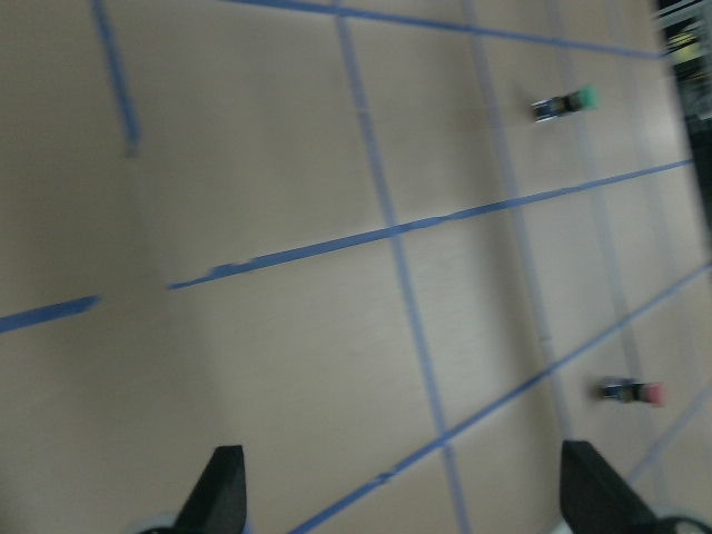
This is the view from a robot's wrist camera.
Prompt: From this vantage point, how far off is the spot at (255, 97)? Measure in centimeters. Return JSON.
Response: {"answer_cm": 46.8}

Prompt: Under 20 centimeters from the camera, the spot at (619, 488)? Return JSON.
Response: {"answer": true}

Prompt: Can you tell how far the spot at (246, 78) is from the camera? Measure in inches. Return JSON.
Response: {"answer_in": 18.3}

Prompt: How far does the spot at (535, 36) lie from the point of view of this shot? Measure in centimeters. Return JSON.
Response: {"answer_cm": 78.7}

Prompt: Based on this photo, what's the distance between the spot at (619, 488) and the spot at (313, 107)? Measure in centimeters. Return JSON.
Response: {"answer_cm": 45.6}

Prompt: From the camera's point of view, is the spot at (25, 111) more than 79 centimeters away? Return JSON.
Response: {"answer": false}

